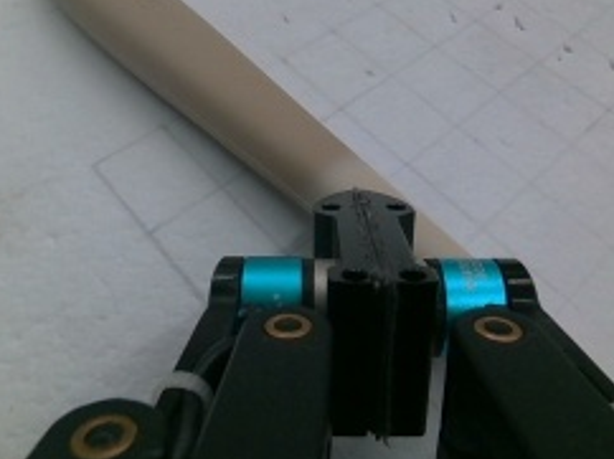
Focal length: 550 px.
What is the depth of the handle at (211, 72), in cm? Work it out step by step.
True span ≈ 2.0 cm
Opposite edges: (180, 110), (234, 46)
Span in the image = sqrt((234 - 180)^2 + (110 - 46)^2) = 84 px
Distance = focal length * true span / span in the image = 550 * 2.0 / 84 = 13.1 cm
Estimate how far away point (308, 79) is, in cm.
15.1
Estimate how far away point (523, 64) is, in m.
0.161
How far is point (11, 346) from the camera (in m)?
0.106
